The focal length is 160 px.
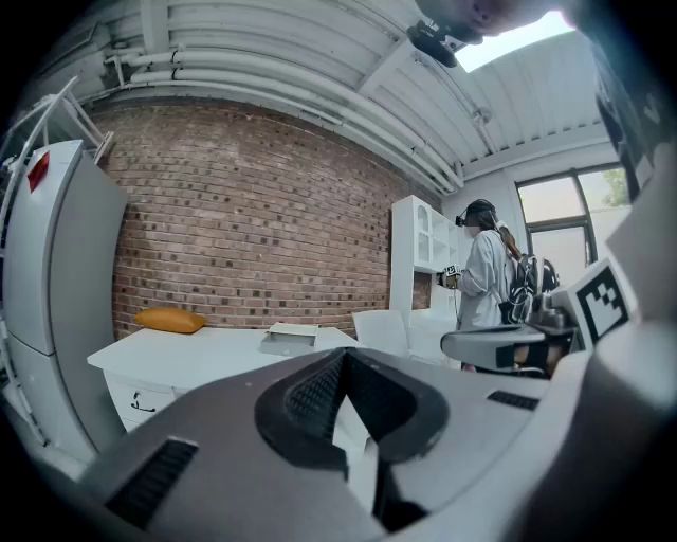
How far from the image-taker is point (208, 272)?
810mm

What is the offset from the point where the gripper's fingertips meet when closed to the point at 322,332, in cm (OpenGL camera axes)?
(-13.3, -37.3, -92.5)

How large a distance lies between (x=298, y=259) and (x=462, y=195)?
8.081ft

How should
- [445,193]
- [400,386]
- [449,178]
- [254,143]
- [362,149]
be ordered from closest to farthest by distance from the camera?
1. [400,386]
2. [254,143]
3. [362,149]
4. [449,178]
5. [445,193]

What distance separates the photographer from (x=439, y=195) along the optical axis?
85.21 inches

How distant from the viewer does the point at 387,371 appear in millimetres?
72

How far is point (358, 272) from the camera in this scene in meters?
1.344

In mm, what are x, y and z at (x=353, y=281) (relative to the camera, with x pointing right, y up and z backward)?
(111, -92, -1320)

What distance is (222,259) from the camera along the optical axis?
85.5cm

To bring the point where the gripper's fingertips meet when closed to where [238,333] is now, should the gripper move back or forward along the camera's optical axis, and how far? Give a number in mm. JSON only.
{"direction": "forward", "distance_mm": 685}

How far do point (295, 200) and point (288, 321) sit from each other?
87.0 centimetres

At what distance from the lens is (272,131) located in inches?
39.48

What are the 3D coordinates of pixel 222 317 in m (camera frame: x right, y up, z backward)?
(-0.730, -0.292, -0.837)

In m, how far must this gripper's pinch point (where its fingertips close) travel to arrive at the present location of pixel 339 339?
0.892

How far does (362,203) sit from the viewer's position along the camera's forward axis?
1.404 meters

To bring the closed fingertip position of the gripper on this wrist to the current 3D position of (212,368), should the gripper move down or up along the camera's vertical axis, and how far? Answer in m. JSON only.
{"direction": "down", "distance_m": 0.289}

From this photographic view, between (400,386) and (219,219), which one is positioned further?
(219,219)

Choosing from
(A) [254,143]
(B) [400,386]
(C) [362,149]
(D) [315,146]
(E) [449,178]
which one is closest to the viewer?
(B) [400,386]

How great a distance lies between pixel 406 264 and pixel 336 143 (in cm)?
131.8

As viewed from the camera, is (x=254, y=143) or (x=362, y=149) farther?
(x=362, y=149)

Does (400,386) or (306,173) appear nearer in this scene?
(400,386)

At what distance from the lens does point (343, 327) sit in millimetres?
1253

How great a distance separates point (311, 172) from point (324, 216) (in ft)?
1.294

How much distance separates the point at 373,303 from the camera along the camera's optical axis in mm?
1419

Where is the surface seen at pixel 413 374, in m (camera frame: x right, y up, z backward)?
(0.035, -0.051, -0.065)

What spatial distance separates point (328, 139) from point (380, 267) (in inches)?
52.18

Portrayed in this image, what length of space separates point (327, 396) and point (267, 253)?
1051mm
